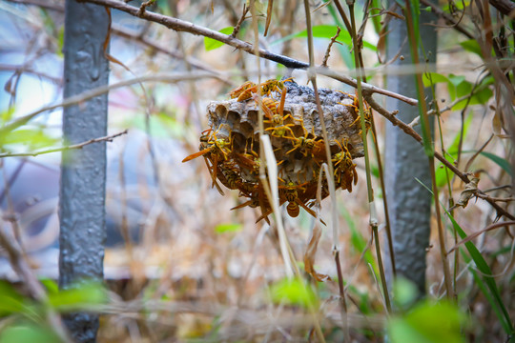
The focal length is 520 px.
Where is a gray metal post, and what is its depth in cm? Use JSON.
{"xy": [407, 161], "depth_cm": 27.5}
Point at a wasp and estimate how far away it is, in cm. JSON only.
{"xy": [214, 150], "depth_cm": 17.8}
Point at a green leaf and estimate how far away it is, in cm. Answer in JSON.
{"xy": [485, 278], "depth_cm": 21.4}
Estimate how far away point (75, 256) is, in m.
0.244
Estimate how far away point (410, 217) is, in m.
0.279
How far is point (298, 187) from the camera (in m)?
0.179
